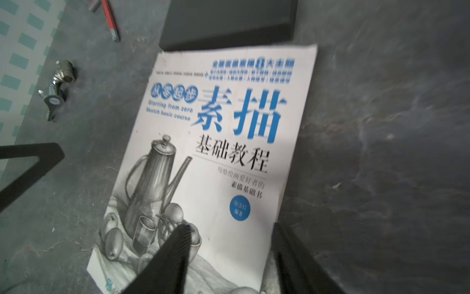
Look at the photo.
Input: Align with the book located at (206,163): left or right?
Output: left
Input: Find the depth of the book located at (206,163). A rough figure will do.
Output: 16 cm
